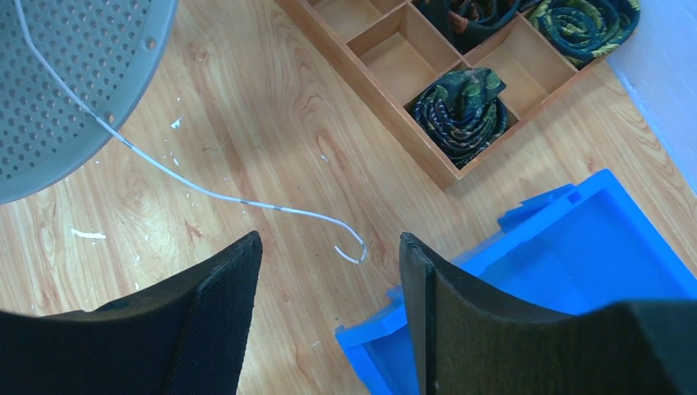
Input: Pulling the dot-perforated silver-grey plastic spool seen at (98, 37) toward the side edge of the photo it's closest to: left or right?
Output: left
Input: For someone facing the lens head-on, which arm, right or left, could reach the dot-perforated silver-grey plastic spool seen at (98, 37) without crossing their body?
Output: right
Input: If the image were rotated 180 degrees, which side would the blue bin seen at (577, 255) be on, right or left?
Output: left
